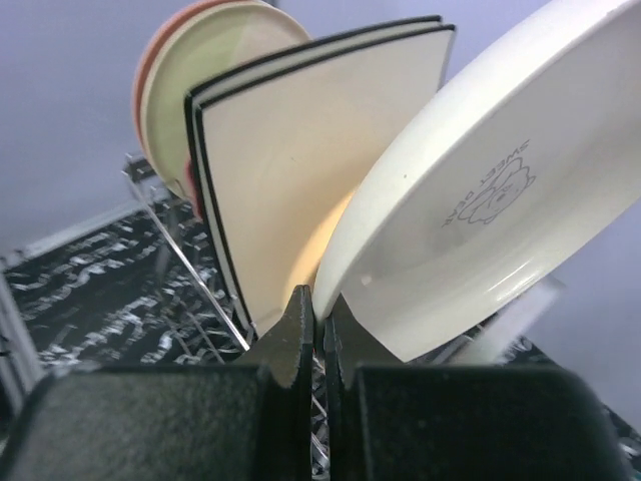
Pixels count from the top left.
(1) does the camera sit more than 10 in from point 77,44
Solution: yes
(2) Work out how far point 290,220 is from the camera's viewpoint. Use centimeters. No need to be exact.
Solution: 28
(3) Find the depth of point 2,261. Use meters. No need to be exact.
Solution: 0.75
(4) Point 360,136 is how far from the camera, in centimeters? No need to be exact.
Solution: 29
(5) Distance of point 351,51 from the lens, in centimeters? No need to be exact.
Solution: 24
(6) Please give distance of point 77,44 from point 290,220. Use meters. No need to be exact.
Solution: 0.64
